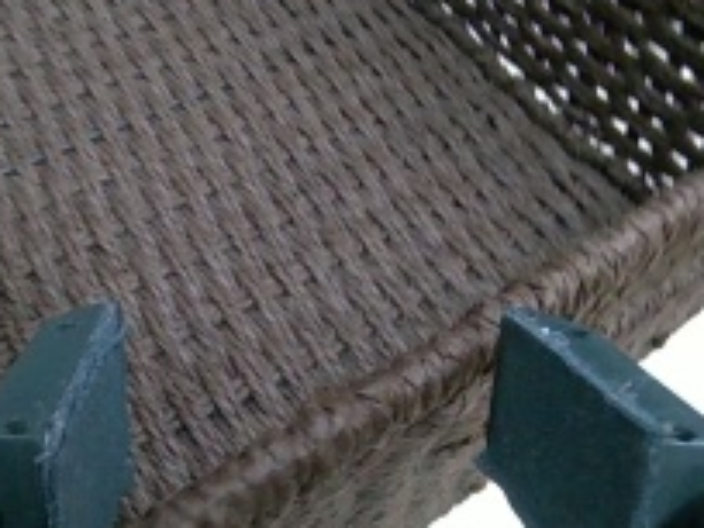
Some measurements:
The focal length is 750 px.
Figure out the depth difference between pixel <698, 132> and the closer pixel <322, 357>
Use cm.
3.9 centimeters.

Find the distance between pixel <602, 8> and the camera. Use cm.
29.9 centimeters.

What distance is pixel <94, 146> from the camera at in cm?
28.3 centimeters.

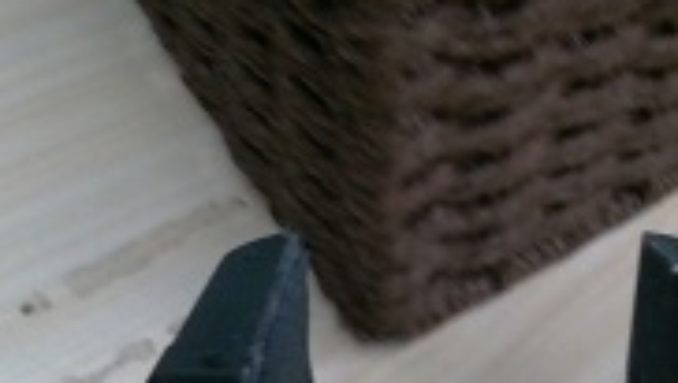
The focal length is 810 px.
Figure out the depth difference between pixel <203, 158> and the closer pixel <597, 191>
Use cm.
3.3 centimeters.

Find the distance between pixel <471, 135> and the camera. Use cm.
14.2 centimeters.

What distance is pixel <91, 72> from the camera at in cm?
23.4 centimeters.

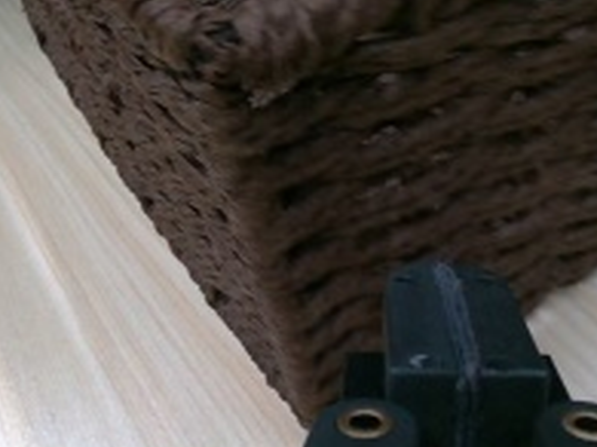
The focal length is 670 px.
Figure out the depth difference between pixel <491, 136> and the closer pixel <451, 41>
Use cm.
2.2 centimeters.

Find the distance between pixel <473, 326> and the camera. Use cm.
8.3 centimeters.

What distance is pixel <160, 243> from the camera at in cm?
23.4 centimeters.

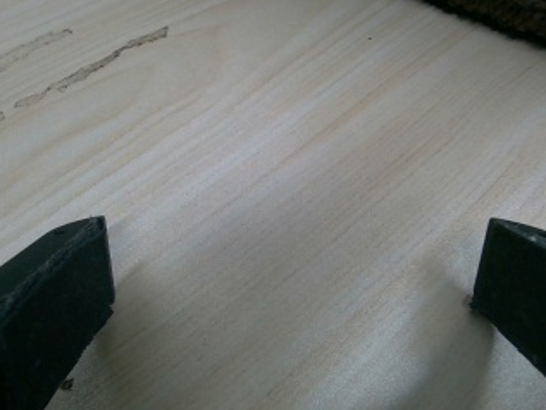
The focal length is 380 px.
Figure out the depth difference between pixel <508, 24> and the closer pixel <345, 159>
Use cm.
3.0 centimeters.

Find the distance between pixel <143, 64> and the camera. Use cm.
14.1 centimeters.

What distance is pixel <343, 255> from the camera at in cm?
10.7 centimeters.

